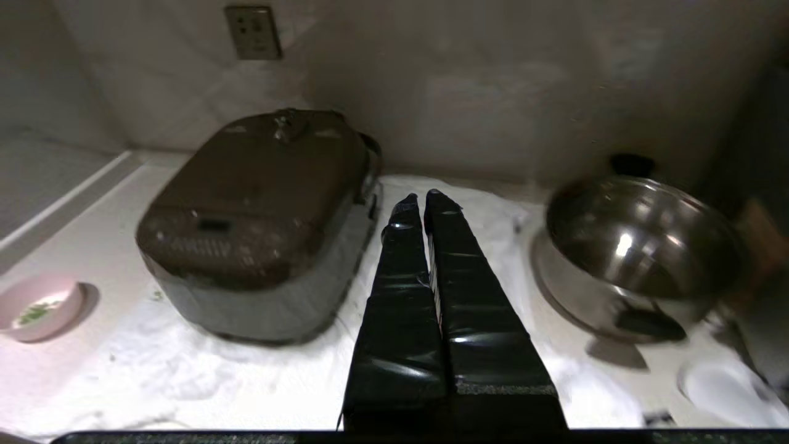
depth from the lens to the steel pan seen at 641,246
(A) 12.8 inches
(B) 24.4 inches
(B)
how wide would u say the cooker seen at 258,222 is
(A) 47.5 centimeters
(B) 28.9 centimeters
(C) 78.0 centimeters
(B)
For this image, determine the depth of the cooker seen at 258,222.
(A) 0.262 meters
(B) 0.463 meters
(B)
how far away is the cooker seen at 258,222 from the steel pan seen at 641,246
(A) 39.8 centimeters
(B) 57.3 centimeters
(B)
